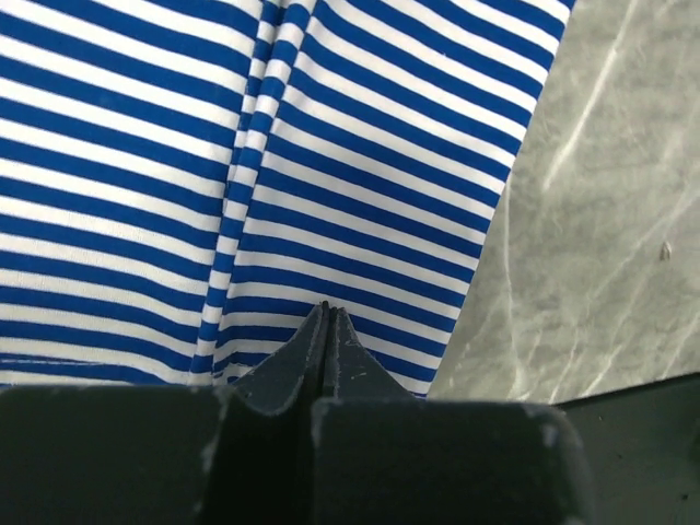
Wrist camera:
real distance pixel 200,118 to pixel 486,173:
9.7 cm
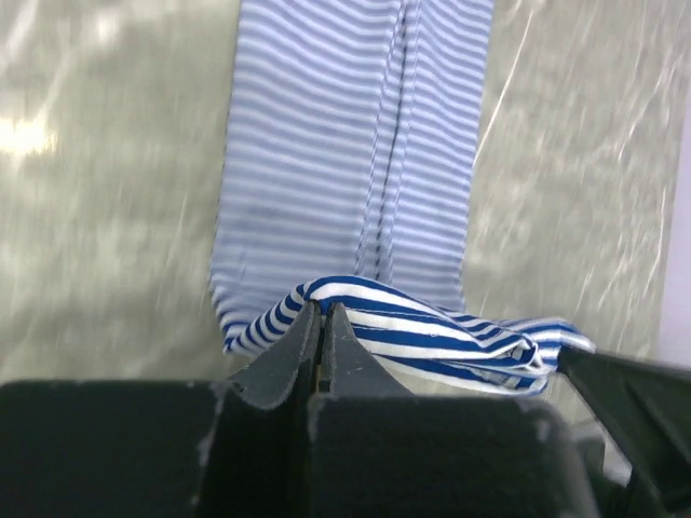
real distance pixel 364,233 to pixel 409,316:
11.5 cm
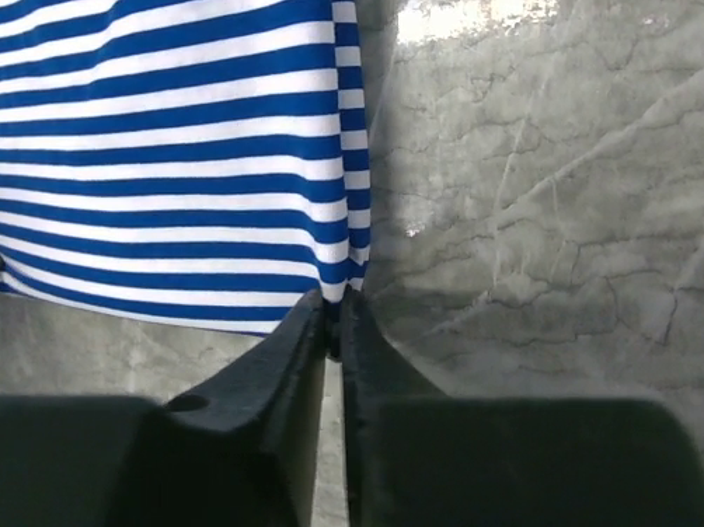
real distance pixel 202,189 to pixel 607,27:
10.7 cm
